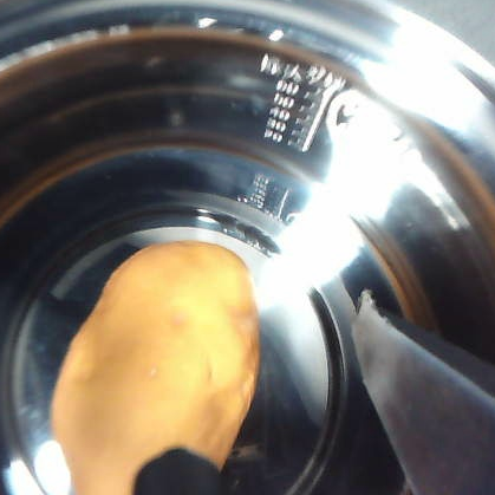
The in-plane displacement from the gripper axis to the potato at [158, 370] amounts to 0.1 inches to the left and 1.0 inches down.
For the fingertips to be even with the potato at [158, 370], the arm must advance 0.4 inches.
